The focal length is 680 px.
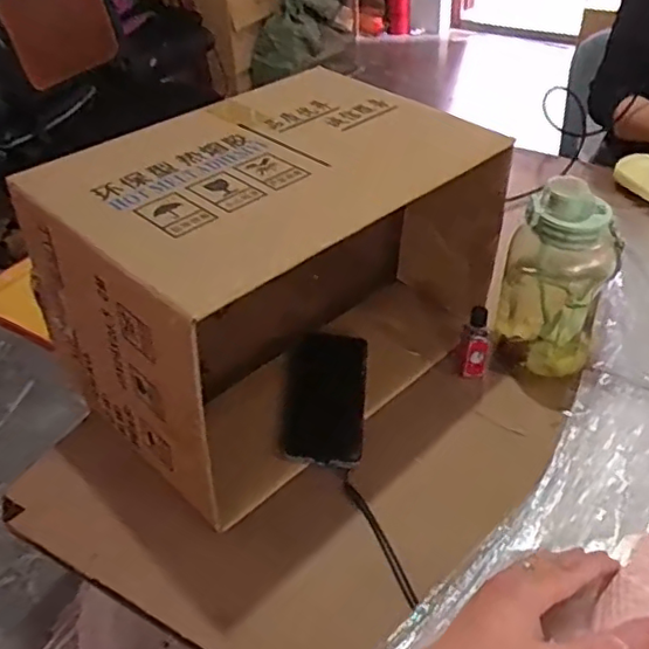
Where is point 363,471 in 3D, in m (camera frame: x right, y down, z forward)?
(0.037, 0.141, 0.654)

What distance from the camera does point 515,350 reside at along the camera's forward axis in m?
0.755

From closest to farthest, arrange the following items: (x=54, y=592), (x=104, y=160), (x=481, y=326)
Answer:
(x=104, y=160), (x=481, y=326), (x=54, y=592)

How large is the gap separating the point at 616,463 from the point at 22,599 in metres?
1.183

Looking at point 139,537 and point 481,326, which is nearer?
point 139,537

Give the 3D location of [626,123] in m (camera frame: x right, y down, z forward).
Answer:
(0.511, -0.341, 1.129)

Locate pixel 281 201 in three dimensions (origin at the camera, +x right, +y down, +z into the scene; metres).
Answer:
(-0.037, -0.106, 0.587)

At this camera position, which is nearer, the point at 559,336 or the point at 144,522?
the point at 144,522

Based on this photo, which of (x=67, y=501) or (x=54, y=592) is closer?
(x=67, y=501)

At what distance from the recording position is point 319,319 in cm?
77.7

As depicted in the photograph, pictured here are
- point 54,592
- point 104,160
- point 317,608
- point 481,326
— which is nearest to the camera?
point 317,608

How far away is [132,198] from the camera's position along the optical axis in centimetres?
57.6

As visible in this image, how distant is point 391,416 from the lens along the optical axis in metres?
0.704

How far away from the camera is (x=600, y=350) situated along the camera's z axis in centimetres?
76.3

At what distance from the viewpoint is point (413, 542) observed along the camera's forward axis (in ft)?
2.041

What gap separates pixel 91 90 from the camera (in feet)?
7.484

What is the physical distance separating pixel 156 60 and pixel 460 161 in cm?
207.3

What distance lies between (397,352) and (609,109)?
2.390 ft

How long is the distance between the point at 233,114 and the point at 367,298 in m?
0.266

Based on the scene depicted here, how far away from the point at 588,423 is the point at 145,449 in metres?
0.409

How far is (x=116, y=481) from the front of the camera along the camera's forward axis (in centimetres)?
63.6

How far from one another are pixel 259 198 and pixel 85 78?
1868 millimetres

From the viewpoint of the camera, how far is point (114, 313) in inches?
21.78
